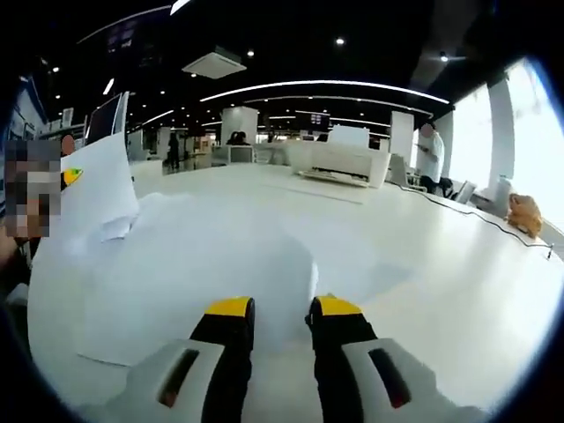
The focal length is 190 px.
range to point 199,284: 0.13 metres
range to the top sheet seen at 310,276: 0.16 metres
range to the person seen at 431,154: 1.85 metres
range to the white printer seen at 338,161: 0.70 metres
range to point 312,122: 2.92 metres
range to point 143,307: 0.09 metres
